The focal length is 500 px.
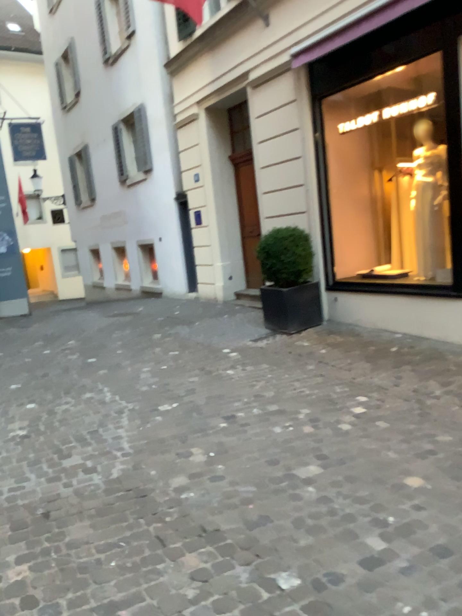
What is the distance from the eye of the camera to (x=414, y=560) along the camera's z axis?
2.18 metres

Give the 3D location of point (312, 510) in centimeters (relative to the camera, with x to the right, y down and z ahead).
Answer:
(43, 107, 259)

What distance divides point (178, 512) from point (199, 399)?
1.78 m

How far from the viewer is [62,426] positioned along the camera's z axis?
12.7 feet

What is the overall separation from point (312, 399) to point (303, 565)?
2.15 meters

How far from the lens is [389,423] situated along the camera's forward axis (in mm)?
3691

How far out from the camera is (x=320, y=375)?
4938 millimetres

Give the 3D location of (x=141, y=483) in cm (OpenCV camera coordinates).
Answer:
(-51, 106, 293)

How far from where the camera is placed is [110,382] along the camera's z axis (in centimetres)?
498

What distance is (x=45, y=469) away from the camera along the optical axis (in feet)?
10.4

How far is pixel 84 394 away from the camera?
4.61m

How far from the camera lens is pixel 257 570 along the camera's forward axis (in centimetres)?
215

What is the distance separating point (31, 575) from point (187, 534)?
70 centimetres

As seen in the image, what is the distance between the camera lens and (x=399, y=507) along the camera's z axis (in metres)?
2.59

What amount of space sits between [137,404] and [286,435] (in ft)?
4.65

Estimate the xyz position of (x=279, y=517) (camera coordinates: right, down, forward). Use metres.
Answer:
(0.25, 1.09, 2.54)
